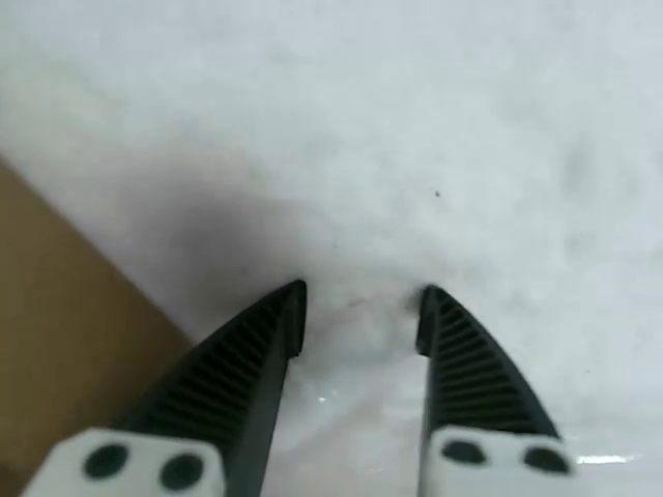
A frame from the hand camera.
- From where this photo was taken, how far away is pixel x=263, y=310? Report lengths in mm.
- 120 millimeters.
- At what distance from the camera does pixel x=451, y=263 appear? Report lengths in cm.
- 13.7 centimeters.
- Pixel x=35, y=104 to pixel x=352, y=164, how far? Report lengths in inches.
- 3.0 inches.
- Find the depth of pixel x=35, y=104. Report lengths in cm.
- 11.0 centimeters.
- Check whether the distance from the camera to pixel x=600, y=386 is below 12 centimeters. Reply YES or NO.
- NO.
